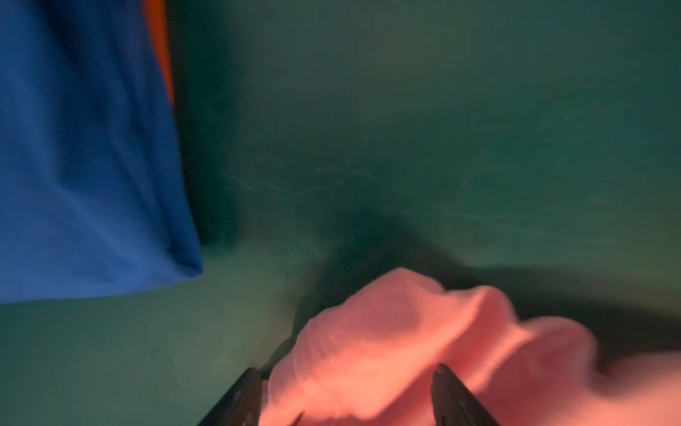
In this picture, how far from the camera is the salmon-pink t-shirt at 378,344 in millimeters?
107 mm.
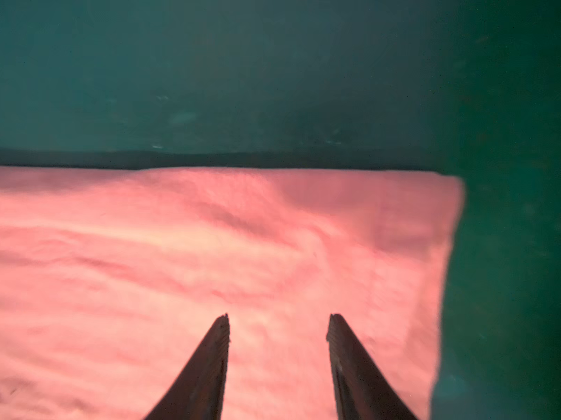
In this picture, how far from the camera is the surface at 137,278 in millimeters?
139 mm.
